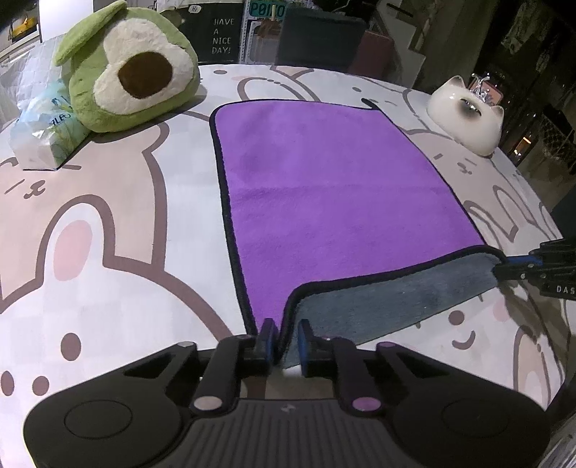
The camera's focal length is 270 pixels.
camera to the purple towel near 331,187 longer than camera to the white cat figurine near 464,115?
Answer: Nope.
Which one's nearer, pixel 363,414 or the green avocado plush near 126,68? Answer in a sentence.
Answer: Between pixel 363,414 and the green avocado plush near 126,68, the one that comes first in depth is pixel 363,414.
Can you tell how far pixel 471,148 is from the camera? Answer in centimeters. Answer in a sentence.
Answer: Along the camera's viewing axis, pixel 471,148 is 41.1 cm out.
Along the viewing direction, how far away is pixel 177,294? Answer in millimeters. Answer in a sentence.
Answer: The range from the camera to pixel 177,294 is 178 mm.
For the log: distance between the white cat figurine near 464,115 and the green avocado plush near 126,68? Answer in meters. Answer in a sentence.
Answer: The real-world distance between the white cat figurine near 464,115 and the green avocado plush near 126,68 is approximately 0.553 m.
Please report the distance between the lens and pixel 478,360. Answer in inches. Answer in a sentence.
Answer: Pixel 478,360 appears at a camera distance of 7.5 in.
